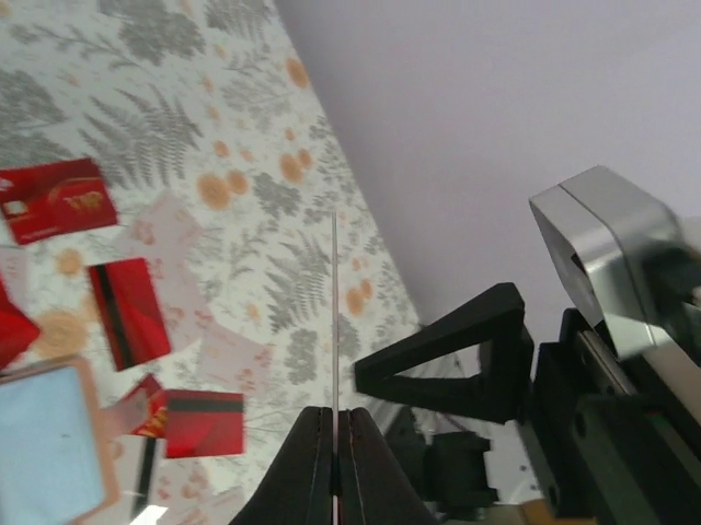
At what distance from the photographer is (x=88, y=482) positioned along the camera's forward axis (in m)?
0.31

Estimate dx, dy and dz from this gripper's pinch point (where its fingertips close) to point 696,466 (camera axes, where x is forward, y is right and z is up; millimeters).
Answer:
(30, 92, -18)

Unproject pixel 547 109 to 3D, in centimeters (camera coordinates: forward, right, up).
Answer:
(65.1, 26.5, 20.7)

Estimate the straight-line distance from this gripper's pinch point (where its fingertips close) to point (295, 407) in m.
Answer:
0.42

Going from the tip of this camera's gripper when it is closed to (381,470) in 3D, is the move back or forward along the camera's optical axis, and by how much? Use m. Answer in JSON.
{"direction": "back", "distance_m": 0.030}

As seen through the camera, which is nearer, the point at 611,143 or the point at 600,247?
the point at 600,247

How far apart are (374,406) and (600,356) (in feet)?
1.57

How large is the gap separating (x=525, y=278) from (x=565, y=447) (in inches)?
23.62

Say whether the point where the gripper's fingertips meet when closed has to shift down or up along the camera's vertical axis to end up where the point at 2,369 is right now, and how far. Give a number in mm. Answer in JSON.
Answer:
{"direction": "down", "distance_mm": 34}

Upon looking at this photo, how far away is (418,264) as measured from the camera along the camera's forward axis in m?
0.81

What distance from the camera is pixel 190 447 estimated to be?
0.39 m

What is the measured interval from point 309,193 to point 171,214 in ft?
0.76

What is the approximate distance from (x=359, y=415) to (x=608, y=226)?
0.09 meters

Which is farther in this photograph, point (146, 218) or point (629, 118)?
point (629, 118)

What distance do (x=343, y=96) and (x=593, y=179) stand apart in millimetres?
664

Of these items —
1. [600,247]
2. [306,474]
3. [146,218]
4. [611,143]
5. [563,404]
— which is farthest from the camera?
[611,143]

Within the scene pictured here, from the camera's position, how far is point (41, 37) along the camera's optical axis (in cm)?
37.2

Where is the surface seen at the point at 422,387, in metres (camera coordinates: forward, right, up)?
(0.211, 0.031, -0.055)

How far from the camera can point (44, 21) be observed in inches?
14.89

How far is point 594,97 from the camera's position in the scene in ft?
2.04

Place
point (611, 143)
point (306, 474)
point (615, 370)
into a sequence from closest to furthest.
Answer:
point (306, 474)
point (615, 370)
point (611, 143)

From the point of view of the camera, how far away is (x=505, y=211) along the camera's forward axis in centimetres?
72.3

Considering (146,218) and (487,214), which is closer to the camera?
(146,218)

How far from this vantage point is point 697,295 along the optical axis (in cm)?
10.9

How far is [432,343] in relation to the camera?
0.645 feet

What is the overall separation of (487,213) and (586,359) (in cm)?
57.7

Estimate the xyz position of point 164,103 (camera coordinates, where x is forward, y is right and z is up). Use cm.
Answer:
(46.3, -18.6, 15.9)
